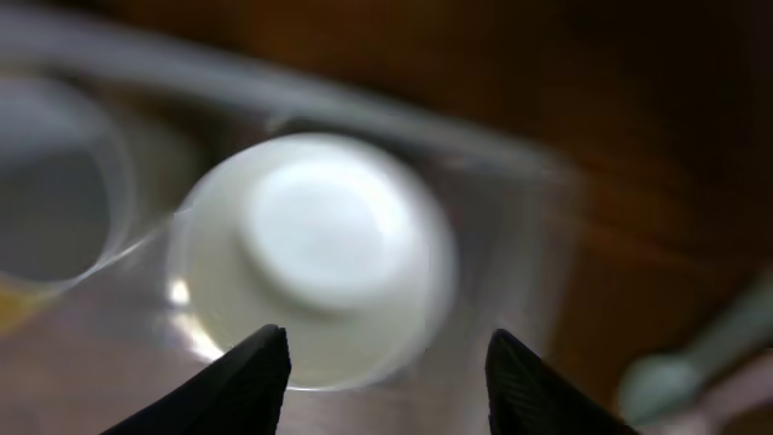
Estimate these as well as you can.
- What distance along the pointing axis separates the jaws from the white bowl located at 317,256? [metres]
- 0.132 m
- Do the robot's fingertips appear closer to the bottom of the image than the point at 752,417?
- No
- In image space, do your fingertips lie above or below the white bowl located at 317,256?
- Below
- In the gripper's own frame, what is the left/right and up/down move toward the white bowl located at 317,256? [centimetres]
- Left by 4.0 cm and down by 4.9 cm
